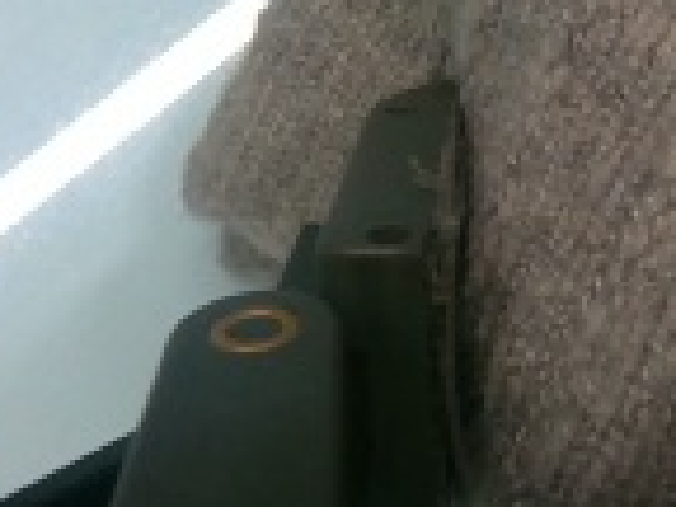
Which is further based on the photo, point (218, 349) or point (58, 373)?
point (58, 373)

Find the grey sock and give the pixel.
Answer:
(612, 96)

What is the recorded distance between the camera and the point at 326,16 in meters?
0.105

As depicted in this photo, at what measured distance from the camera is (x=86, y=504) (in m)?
0.074

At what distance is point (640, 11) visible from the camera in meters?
0.082

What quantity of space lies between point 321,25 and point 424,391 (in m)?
0.044

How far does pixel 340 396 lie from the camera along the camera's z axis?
0.226 feet

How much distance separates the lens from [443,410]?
0.263ft

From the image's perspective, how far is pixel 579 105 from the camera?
0.273 feet

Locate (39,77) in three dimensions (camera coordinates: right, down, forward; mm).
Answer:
(-36, -22, 136)

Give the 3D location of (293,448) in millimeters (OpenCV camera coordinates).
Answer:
(-2, 12, 65)

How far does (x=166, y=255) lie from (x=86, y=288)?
0.034ft

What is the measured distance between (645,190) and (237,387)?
0.035m

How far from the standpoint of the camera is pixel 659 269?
0.259ft

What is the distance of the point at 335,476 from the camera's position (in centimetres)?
6.2
